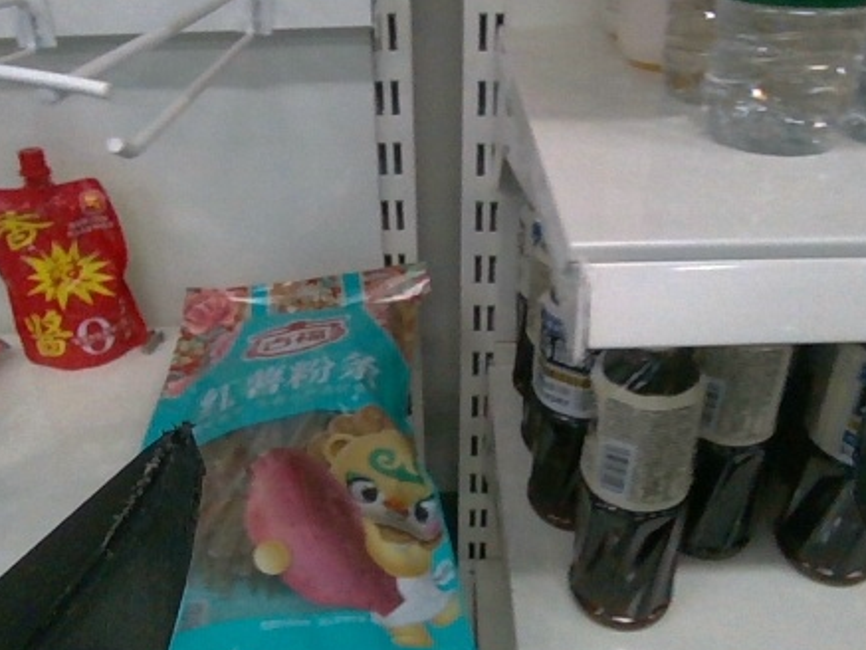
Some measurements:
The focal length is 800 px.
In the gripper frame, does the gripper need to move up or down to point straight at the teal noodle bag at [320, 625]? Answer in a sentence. In the tool frame, the vertical direction toward the teal noodle bag at [320, 625] is down.
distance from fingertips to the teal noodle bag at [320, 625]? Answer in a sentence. The straight-line distance between the gripper tips and the teal noodle bag at [320, 625] is 0.32 m.
